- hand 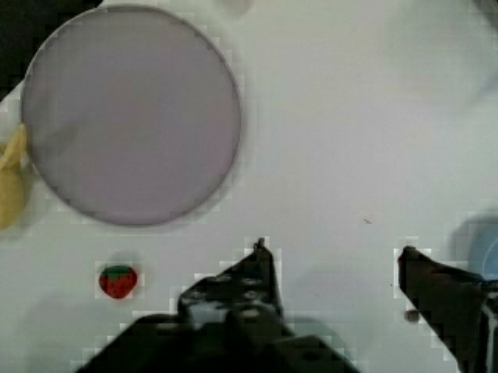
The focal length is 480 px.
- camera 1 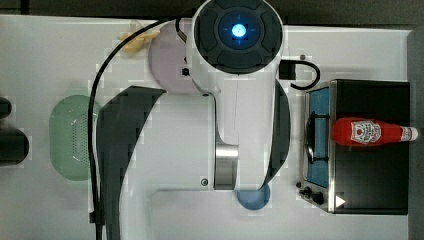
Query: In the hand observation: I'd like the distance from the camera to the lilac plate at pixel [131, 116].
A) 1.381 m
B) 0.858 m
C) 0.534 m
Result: C
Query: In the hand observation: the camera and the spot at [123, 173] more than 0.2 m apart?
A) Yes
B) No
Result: A
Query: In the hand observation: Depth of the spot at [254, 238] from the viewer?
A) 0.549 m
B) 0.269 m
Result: A
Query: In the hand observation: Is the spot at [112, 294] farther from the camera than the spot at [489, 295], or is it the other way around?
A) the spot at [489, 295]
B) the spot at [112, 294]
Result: B
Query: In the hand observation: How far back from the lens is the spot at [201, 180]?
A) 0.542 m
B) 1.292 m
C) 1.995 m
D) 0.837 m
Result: A
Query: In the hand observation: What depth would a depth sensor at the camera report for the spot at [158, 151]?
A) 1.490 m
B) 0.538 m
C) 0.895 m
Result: B
